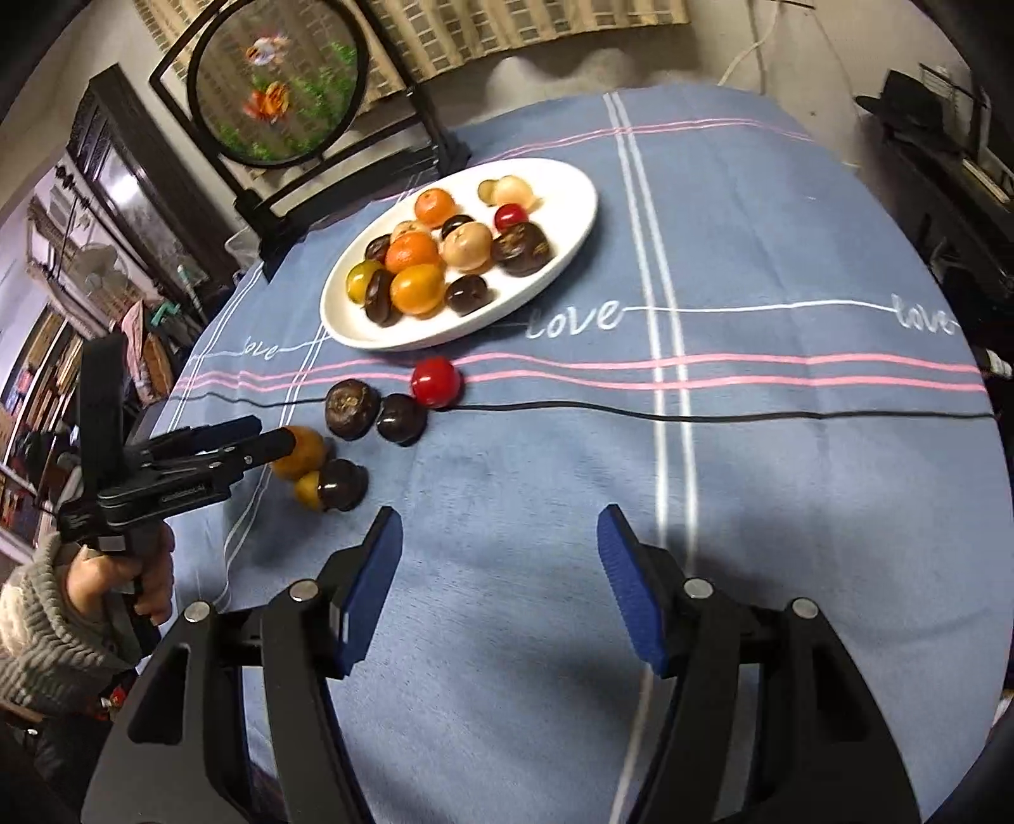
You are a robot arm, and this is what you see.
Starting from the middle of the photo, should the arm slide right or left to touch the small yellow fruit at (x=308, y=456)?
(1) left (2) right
1

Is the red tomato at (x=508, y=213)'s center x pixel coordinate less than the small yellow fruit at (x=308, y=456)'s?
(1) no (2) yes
1

